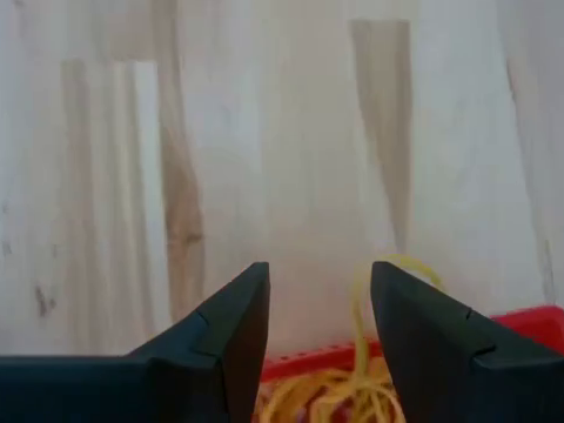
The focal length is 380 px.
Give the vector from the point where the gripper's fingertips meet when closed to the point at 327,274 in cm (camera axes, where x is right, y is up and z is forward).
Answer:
(0.8, -0.8, 6.1)

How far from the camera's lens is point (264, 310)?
9.0 cm

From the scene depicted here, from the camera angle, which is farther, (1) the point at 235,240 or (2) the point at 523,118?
(2) the point at 523,118

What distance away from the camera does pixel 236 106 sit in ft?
0.574

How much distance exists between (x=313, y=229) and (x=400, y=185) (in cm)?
4.7

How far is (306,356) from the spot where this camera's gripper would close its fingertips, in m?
0.065

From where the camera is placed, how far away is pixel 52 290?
0.513 feet

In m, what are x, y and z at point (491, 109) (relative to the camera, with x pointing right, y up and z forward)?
(0.106, 0.052, 0.190)

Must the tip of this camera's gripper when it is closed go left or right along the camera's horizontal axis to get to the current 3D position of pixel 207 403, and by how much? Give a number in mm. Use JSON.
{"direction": "left", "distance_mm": 22}

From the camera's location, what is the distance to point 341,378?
158mm

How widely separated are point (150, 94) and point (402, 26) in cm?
12.7

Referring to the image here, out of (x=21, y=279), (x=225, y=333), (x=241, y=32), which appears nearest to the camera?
(x=225, y=333)

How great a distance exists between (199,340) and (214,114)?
130mm

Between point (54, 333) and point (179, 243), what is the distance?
0.060m

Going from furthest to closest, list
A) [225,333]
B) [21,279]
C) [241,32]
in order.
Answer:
[241,32] > [21,279] > [225,333]

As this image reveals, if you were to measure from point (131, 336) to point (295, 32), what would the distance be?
156 millimetres

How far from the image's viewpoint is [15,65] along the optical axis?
16.6cm

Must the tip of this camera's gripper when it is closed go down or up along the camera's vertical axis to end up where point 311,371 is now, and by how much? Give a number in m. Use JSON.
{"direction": "down", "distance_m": 0.046}

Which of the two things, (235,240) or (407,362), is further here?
(235,240)

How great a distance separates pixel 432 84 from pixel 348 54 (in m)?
0.045

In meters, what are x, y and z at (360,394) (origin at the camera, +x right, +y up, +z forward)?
(0.033, -0.076, 0.157)

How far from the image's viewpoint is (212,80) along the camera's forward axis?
0.175 meters

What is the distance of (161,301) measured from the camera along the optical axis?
0.161m

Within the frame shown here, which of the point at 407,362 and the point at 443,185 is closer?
the point at 407,362

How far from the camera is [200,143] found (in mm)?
171

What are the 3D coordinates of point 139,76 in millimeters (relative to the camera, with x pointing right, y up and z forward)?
(-64, 60, 171)

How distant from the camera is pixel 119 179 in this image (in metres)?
0.165
